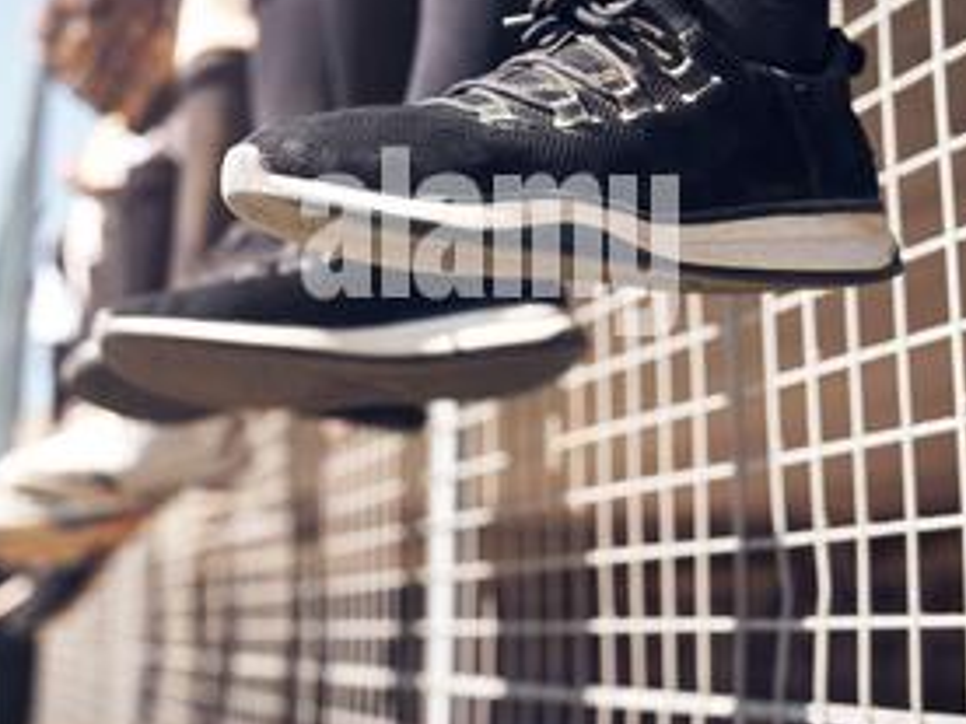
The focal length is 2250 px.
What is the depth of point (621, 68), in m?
1.135
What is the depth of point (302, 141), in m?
1.092
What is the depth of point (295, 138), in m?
1.094
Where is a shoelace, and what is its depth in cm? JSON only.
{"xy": [568, 22], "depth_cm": 117.2}
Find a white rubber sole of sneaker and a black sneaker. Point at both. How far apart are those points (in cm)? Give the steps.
White rubber sole of sneaker: at (558, 229), depth ≈ 109.3 cm
Black sneaker: at (596, 148), depth ≈ 110.9 cm
Offset across the image ≈ 4.4 cm
Depth offset = 110.9 - 109.3 = 1.6 cm
Distance = sqrt(offset across the image^2 + depth offset^2) = sqrt(4.4^2 + 1.6^2) = 4.7 cm
